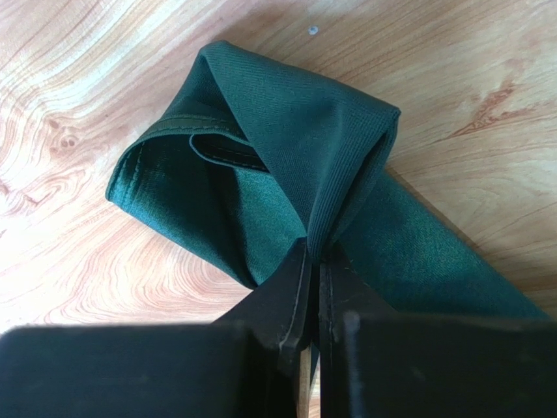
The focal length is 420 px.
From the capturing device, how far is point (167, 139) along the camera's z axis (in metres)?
0.168

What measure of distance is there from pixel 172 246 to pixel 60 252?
108mm

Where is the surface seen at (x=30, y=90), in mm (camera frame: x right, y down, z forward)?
(-114, -55, 203)

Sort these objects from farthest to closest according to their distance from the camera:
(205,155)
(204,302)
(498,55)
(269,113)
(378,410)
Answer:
1. (204,302)
2. (205,155)
3. (269,113)
4. (498,55)
5. (378,410)

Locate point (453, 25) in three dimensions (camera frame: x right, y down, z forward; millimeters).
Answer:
(49, -51, 112)

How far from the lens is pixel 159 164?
0.170 metres

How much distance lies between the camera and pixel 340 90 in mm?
125

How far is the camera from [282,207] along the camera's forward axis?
175 mm

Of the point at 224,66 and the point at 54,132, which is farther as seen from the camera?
the point at 54,132

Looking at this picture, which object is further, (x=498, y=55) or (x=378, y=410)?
(x=498, y=55)

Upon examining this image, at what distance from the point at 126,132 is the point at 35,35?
0.051 m

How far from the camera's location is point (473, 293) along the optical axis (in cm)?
15.8

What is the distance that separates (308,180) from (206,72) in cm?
5.4

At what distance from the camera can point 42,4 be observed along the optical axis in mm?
168

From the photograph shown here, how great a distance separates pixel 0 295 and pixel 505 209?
429mm

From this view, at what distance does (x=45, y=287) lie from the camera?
35.0 centimetres

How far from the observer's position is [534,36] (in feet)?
0.345

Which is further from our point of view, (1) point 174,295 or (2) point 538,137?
(1) point 174,295

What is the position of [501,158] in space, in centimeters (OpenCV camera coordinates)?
(7.3, -1.6, 13.0)

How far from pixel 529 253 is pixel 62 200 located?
244 millimetres

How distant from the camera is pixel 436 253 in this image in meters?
0.158

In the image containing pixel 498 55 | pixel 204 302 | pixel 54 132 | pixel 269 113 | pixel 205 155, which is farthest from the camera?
pixel 204 302

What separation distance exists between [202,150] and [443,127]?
90 millimetres
